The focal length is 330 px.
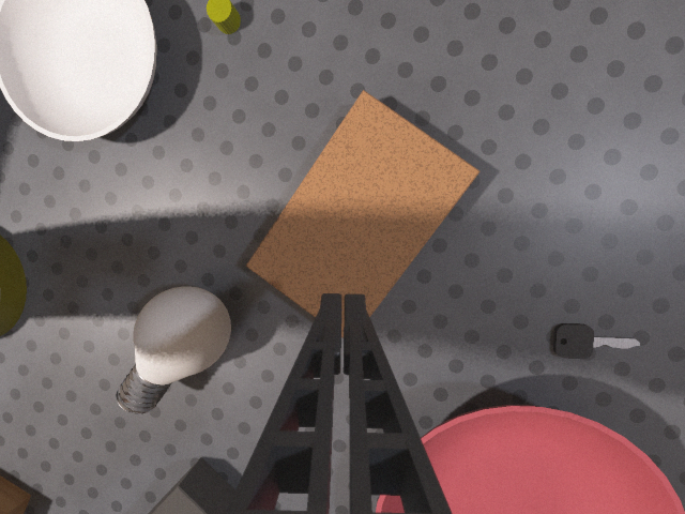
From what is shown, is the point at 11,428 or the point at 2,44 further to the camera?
the point at 11,428

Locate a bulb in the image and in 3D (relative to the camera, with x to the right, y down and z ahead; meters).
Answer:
[173,344], at (-0.091, 0.047, 0.180)

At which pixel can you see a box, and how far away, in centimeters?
(362,210), 19.1 centimeters

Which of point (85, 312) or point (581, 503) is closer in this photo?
point (581, 503)

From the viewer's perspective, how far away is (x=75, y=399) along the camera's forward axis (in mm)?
252

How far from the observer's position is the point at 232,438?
23.9cm

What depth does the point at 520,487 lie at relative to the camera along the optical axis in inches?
8.35

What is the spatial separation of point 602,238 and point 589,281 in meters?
0.026

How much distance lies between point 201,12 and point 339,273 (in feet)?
0.619

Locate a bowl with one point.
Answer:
(76,63)

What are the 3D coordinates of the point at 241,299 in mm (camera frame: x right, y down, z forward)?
(-69, 29, 228)

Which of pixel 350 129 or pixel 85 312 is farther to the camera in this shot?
pixel 85 312

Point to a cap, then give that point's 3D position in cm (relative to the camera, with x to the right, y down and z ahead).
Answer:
[224, 15], at (-7.0, -14.4, 19.9)

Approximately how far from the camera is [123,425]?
0.249 m

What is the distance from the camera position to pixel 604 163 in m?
0.193

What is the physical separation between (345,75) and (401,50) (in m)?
0.036

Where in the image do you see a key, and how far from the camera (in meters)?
[584,341], 0.200 meters

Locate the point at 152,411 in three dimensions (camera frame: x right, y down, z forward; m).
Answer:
(-0.139, 0.113, 0.245)

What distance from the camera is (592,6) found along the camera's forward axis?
0.611 feet

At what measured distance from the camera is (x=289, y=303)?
0.224 metres

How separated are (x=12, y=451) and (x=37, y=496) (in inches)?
1.61

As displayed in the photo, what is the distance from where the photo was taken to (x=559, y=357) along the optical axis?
0.675 ft
